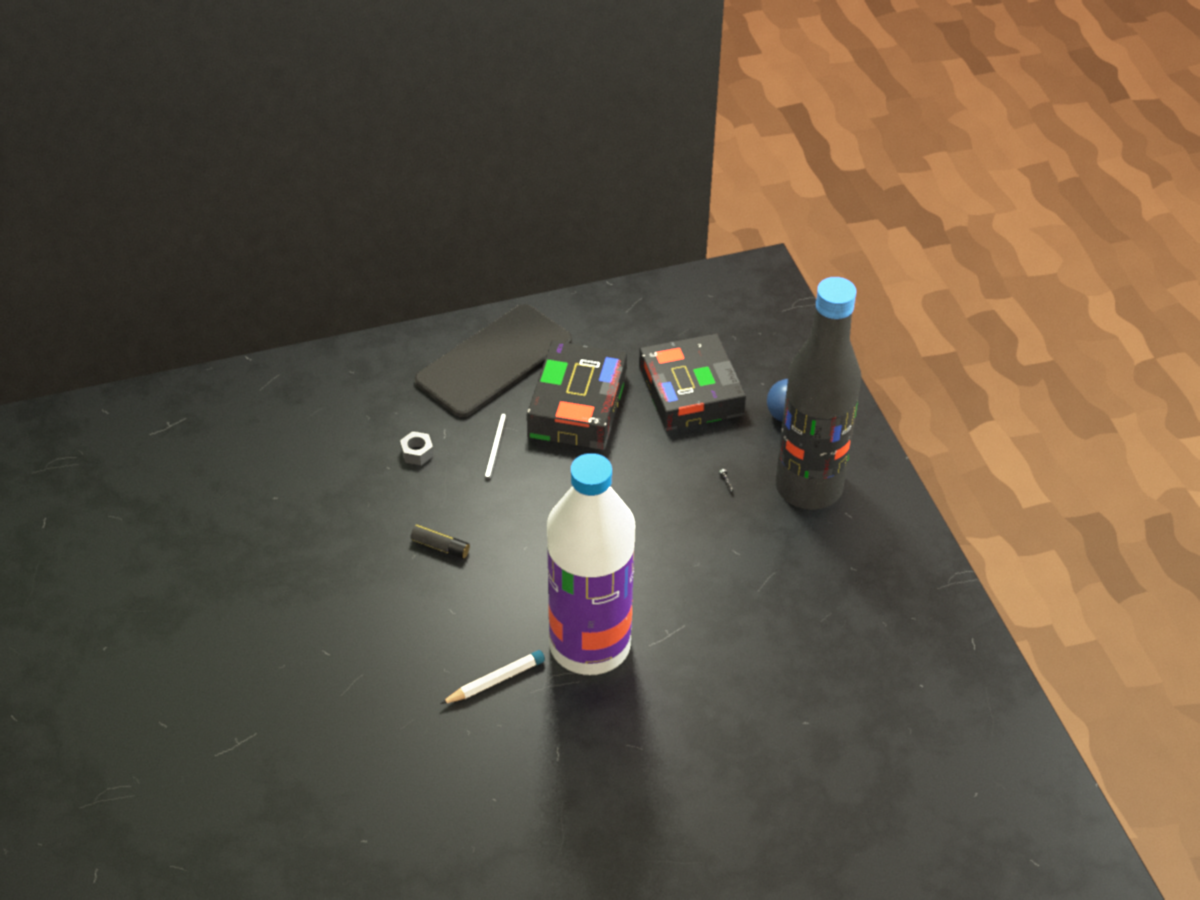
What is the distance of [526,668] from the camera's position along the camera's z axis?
146.0 centimetres

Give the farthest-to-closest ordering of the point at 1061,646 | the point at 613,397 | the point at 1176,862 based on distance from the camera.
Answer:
the point at 1061,646
the point at 1176,862
the point at 613,397

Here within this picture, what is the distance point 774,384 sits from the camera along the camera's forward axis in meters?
1.643

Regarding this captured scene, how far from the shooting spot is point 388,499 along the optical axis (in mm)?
1587

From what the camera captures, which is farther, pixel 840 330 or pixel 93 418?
pixel 93 418

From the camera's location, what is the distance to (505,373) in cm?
168.2

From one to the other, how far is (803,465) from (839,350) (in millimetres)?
126

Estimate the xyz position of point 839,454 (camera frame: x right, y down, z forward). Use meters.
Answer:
(0.203, 0.004, 1.540)

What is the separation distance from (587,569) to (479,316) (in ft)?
1.482

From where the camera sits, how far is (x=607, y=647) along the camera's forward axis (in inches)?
56.75

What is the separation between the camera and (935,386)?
288.2 cm

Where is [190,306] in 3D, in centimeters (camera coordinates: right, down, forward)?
(-43.7, -15.3, 194.0)

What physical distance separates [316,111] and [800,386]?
2.036ft

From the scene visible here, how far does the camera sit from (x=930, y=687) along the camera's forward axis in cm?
145.8

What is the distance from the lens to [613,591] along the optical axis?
139.2 centimetres

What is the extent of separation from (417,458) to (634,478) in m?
0.193

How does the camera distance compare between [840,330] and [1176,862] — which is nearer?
[840,330]
